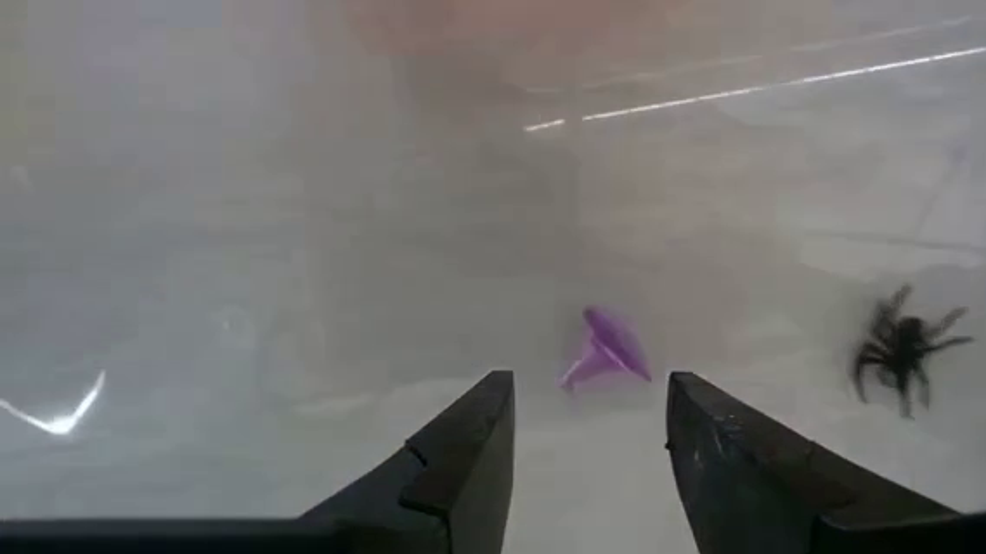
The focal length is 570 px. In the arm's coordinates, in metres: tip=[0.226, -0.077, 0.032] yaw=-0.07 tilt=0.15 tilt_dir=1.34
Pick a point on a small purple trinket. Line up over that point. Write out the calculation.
Small purple trinket: pixel (605, 352)
Where the gripper would land: (588, 346)
Error right in the picture ≈ 0.004 m
Error up in the picture ≈ -0.002 m
Picture right, in the arm's axes = (cos(yaw), sin(yaw)) = (cos(-0.07), sin(-0.07)) = (0.998, -0.070)
Picture up, in the arm's axes = (-sin(yaw), cos(yaw)) = (0.070, 0.998)
Move = error right × picture right + error up × picture up = 0.004 × (0.998, -0.070) + (-0.002) × (0.070, 0.998) = (0.004, -0.002) m
New position = tip + move = (0.226, -0.077) + (0.004, -0.002) = (0.230, -0.079) m
Distance to move = √(0.004² + (-0.002)²) = 0.004 m
Lined up to begin with (within 0.02 m)? 0.004 < 0.02, so yes
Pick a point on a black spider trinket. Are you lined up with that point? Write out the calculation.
Black spider trinket: pixel (901, 348)
Where the gripper would land: (588, 346)
Error right in the picture ≈ 0.085 m
Error up in the picture ≈ -0.001 m
Picture right, in the arm's axes = (cos(yaw), sin(yaw)) = (cos(-0.07), sin(-0.07)) = (0.998, -0.070)
Picture up, in the arm's axes = (-sin(yaw), cos(yaw)) = (0.070, 0.998)
Move = error right × picture right + error up × picture up = 0.085 × (0.998, -0.070) + (-0.001) × (0.070, 0.998) = (0.085, -0.007) m
New position = tip + move = (0.226, -0.077) + (0.085, -0.007) = (0.311, -0.084) m
Distance to move = √(0.085² + (-0.007)²) = 0.085 m
Lined up (within 0.02 m)? 0.085 ≥ 0.02, so no
